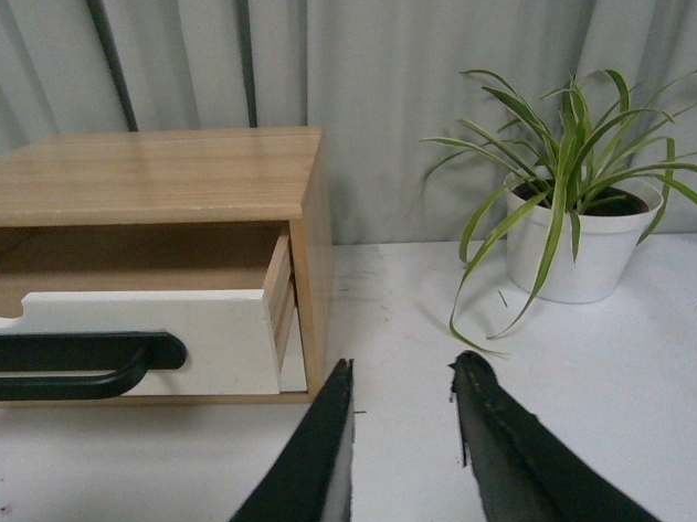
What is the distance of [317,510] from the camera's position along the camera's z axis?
6.2 centimetres

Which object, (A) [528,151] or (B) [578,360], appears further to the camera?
(A) [528,151]

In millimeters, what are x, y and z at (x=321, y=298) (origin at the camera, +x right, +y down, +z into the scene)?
(-28, 39, 462)

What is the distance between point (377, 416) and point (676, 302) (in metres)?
0.43

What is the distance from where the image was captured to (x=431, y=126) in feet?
2.03

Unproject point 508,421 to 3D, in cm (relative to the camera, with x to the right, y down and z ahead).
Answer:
(2.8, 2.8, 7.6)

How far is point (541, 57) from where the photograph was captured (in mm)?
579

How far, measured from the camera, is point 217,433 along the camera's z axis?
16.19 inches

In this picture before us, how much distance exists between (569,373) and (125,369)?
0.43 m

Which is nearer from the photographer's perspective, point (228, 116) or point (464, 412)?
point (464, 412)

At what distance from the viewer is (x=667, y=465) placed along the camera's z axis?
1.216 feet

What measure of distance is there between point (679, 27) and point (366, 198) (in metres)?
0.45

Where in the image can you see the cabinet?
(160, 174)

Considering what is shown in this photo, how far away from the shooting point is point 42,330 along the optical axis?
25.7 centimetres

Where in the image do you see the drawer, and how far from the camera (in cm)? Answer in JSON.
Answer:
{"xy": [214, 339], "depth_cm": 26.1}

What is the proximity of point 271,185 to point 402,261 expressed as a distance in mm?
350

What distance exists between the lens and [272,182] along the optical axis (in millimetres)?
375

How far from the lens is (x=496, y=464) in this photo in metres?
0.08

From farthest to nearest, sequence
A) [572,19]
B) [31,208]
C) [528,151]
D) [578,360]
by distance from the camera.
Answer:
[528,151]
[572,19]
[578,360]
[31,208]
